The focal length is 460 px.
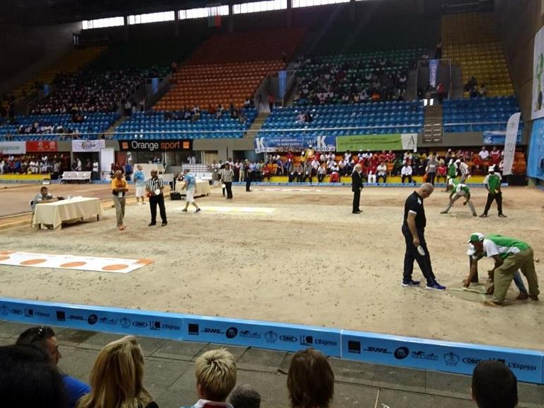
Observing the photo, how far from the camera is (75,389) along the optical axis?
2.73 metres

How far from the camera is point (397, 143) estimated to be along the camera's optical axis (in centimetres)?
2674

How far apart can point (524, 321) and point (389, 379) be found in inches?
90.2

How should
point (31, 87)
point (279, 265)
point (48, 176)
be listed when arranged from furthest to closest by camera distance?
point (31, 87), point (48, 176), point (279, 265)

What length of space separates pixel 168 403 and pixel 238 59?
4132 centimetres

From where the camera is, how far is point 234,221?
14158 mm

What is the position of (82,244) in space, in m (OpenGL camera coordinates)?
(-4.56, -0.98, -11.29)

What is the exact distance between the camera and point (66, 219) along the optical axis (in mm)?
13873

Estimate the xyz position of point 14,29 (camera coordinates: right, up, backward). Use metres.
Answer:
(-24.79, 16.85, -45.47)

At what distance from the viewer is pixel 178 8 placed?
44834 millimetres

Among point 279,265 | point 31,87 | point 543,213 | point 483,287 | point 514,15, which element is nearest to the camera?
point 483,287

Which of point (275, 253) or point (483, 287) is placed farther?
point (275, 253)

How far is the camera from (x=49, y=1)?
45916mm

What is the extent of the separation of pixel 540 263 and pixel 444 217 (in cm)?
557

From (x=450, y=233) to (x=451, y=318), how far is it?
6.12 m

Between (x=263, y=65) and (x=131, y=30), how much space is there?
18.9 metres

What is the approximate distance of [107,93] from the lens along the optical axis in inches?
1594

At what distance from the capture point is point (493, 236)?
20.5ft

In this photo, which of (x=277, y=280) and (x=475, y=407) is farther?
(x=277, y=280)

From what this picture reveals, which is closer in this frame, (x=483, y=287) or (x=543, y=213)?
(x=483, y=287)

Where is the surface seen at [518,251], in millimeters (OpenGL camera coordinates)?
(3330, -637, -6045)

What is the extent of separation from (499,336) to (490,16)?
4147cm

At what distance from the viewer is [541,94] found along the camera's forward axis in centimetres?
1991
